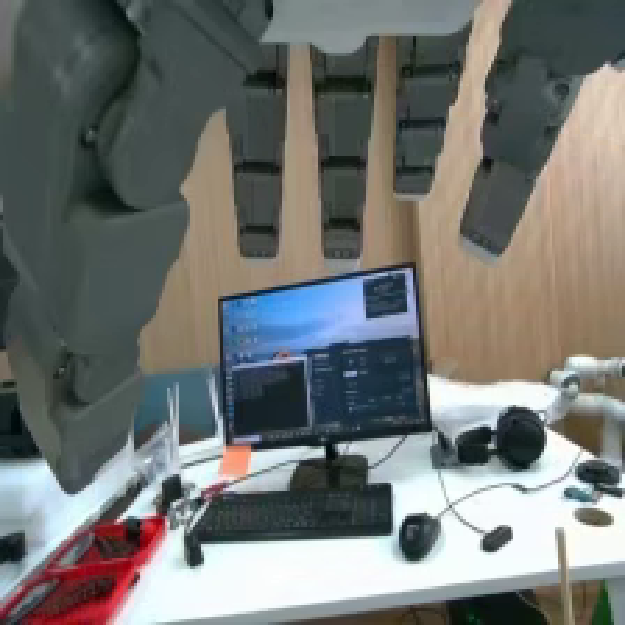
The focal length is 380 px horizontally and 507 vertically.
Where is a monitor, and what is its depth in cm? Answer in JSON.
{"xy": [333, 361], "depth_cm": 99.5}
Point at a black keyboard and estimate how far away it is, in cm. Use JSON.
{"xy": [230, 517], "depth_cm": 86.4}
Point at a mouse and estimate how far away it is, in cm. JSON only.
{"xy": [419, 531], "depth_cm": 68.2}
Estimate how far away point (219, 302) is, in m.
1.069
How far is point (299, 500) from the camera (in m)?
0.882
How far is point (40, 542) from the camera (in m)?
0.903
